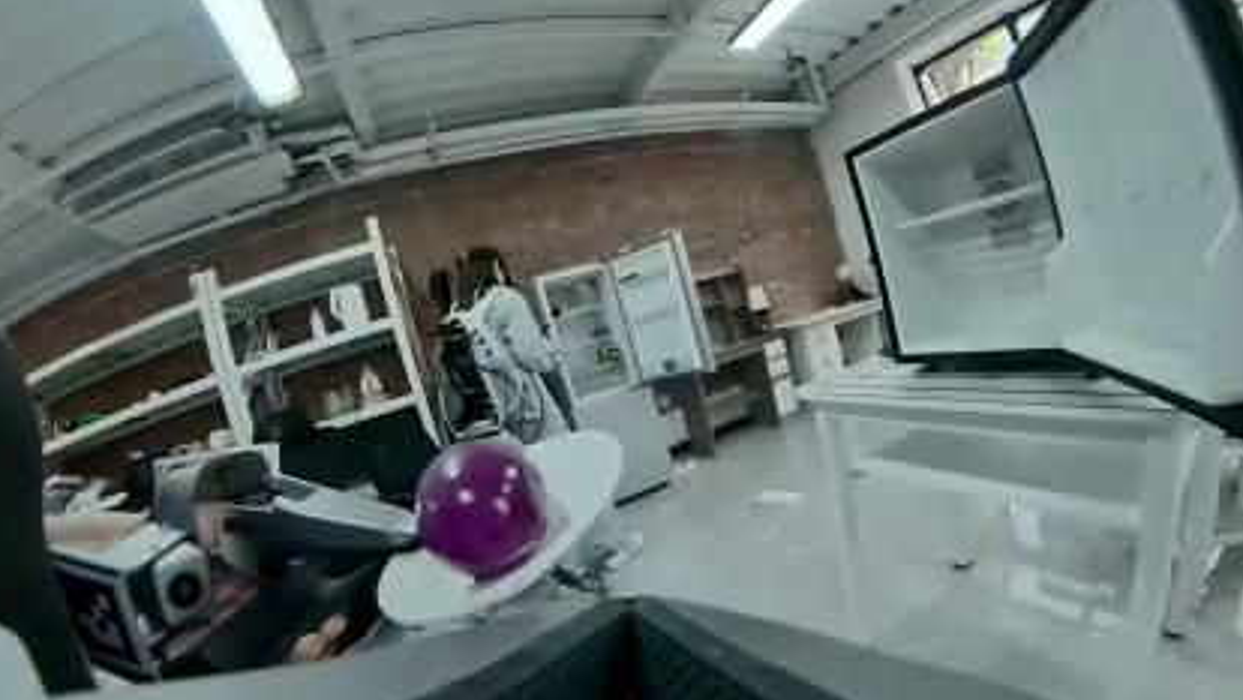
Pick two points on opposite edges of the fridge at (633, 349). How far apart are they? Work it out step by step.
Real span ~ 135.7 cm
Edge pixels: (604, 260), (671, 462)
Span in the image = sqrt((671 - 604)**2 + (462 - 260)**2) = 213 px
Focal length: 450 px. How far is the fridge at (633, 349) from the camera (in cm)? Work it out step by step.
Distance = focal length * real span / span in the image = 450 * 135.7 / 213 = 286.7 cm
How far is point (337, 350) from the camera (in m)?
2.43
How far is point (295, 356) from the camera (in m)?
2.18
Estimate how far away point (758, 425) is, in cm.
366.2
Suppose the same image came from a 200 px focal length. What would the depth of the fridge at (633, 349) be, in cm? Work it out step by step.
Distance = focal length * real span / span in the image = 200 * 135.7 / 213 = 127.4 cm
